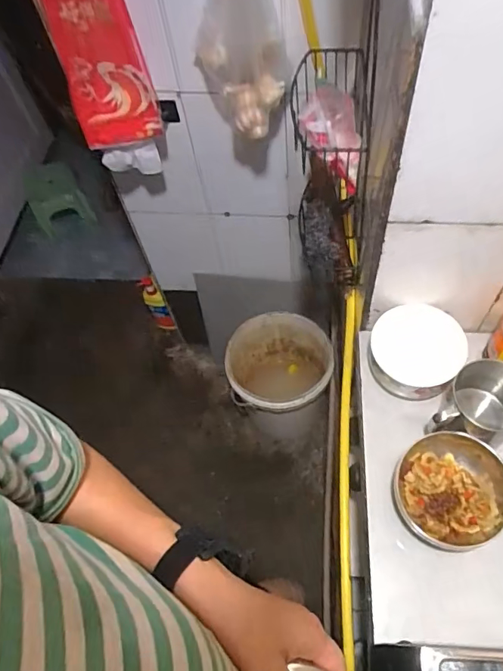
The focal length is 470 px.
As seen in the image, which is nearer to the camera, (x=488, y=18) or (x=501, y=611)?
(x=488, y=18)

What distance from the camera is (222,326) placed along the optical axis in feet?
5.081

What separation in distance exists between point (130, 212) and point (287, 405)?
0.622m

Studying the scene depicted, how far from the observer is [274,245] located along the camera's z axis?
124.1cm

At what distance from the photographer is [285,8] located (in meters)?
1.025

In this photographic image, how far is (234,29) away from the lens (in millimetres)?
789

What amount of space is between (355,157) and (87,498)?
20.39 inches

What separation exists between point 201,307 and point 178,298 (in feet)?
0.263

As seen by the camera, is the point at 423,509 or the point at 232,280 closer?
the point at 423,509

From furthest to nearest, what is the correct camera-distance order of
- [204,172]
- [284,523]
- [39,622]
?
[284,523] → [204,172] → [39,622]

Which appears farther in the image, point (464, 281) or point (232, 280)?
point (232, 280)

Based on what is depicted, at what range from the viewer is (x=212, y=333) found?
1.597m

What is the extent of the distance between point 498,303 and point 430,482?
323 mm

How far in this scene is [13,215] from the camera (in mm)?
2034

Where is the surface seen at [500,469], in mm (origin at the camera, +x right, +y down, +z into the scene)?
(368, 199, 627)

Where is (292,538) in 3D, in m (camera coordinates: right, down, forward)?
(0.135, 0.612, 1.331)

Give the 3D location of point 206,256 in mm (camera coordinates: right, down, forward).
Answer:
(-103, -197, 1308)

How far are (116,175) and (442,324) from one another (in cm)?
82.8

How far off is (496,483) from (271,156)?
0.781 meters

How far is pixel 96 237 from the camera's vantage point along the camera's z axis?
204.3 cm

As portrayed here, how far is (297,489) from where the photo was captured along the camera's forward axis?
4.555 ft

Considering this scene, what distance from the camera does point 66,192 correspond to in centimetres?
199.5

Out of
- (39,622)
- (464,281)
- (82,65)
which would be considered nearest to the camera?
(39,622)
